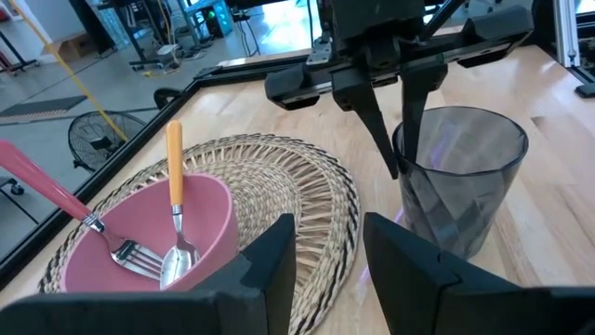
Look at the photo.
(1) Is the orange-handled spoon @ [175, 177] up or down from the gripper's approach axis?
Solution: Down
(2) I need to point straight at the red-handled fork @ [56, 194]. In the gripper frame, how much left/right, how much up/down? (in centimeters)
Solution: Left 23.1cm, down 5.8cm
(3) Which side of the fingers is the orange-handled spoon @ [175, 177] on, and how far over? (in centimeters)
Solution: Left 13.9cm
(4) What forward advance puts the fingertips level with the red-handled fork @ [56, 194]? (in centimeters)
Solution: ~14.8cm
